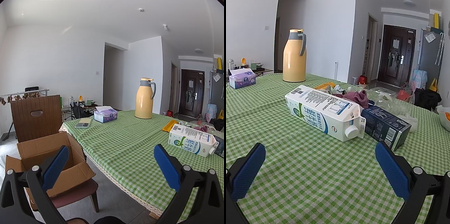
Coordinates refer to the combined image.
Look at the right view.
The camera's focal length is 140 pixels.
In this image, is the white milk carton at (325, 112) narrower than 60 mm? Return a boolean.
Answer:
false
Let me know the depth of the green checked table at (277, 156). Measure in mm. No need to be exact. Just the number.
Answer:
252
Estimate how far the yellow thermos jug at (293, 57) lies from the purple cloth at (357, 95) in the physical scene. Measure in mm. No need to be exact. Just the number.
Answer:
451
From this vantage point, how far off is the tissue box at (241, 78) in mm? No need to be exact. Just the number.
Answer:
616
